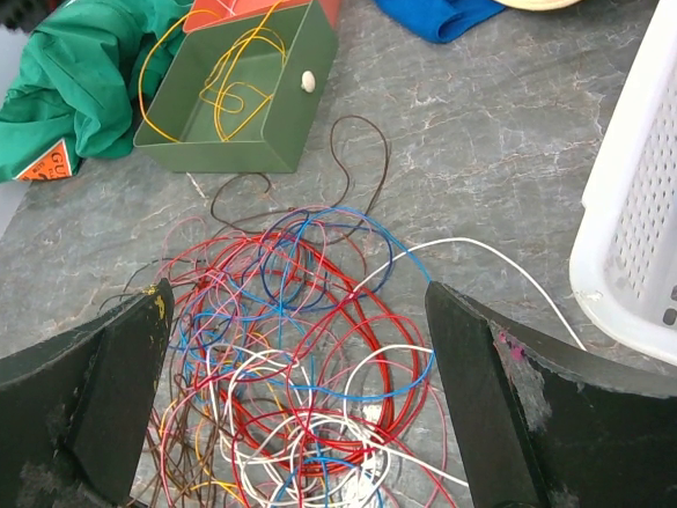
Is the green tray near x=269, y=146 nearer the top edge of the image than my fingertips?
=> yes
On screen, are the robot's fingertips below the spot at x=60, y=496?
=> no
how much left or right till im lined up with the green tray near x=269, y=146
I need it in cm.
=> left: 3.0
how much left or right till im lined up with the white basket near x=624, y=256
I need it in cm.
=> right: 17.0
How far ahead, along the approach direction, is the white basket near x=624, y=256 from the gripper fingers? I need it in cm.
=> 6.0
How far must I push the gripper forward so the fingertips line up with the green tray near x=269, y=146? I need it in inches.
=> 10.1
